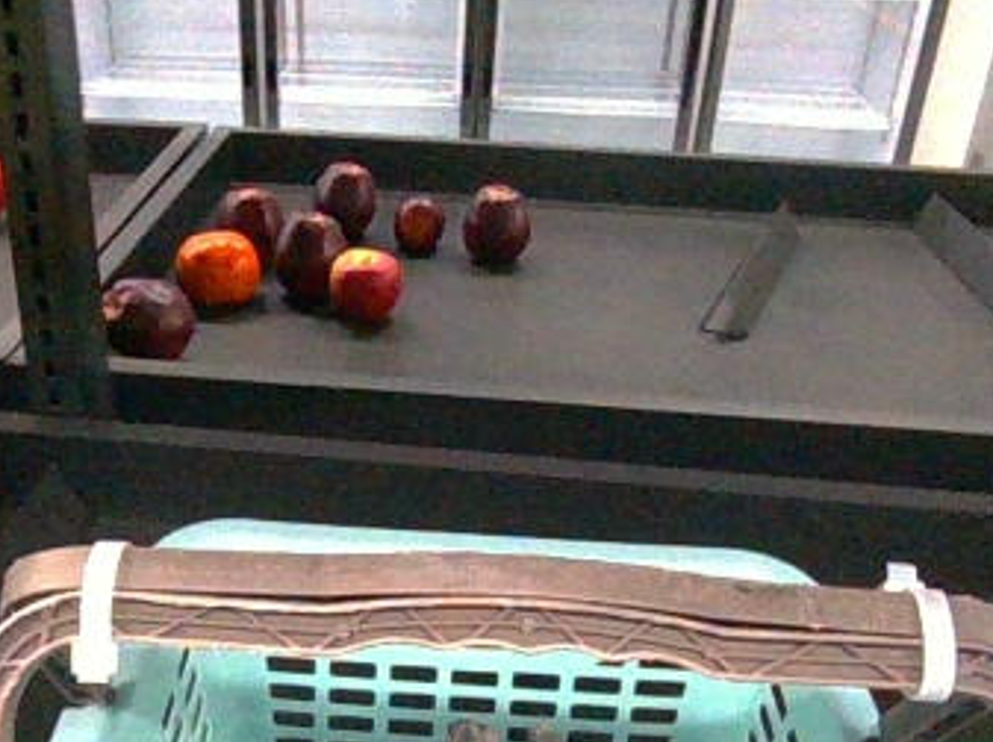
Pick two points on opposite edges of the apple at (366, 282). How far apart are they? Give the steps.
True span ≈ 7.5 cm
Endpoints: (366, 248), (366, 322)
Span in the image = 322 − 248 = 74 px
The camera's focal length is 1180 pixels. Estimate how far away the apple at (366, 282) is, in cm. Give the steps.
Depth = focal length × true span / span in the image = 1180 × 7.5 / 74 = 119.6 cm
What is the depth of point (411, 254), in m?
1.40
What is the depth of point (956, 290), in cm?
132.0
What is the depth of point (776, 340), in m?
1.20
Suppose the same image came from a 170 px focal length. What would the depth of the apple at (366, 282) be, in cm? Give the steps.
Depth = focal length × true span / span in the image = 170 × 7.5 / 74 = 17.2 cm
